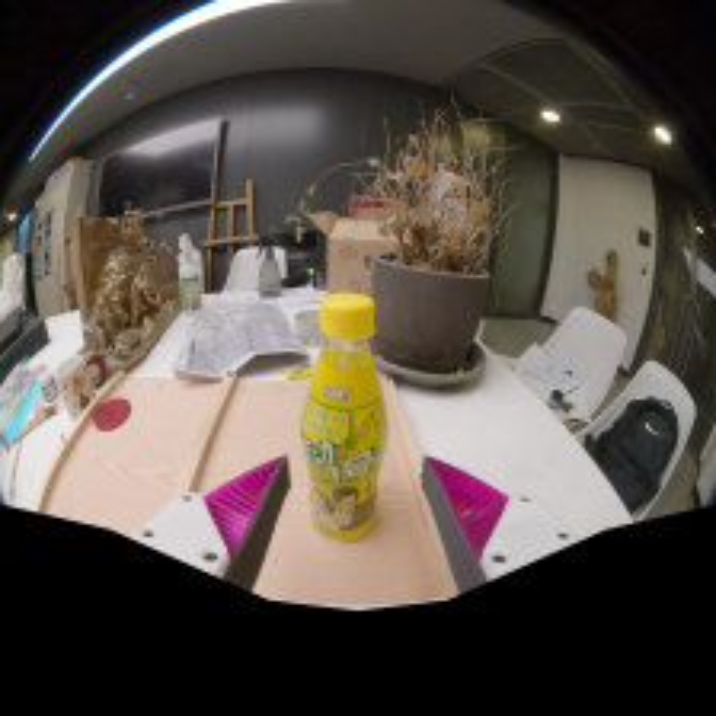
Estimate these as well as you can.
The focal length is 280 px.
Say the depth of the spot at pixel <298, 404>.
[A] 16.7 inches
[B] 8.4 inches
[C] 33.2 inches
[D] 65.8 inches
A

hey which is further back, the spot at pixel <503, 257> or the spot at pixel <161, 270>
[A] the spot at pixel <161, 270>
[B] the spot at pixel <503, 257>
B

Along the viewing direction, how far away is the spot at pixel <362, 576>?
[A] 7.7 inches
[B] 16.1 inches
A

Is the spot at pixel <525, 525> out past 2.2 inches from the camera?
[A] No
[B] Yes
B

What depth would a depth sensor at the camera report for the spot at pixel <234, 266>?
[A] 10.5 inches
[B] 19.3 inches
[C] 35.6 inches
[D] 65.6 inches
D

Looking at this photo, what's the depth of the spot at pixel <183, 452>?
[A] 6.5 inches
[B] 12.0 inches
B

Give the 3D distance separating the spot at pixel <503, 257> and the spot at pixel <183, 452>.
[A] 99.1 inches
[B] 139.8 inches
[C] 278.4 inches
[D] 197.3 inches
B

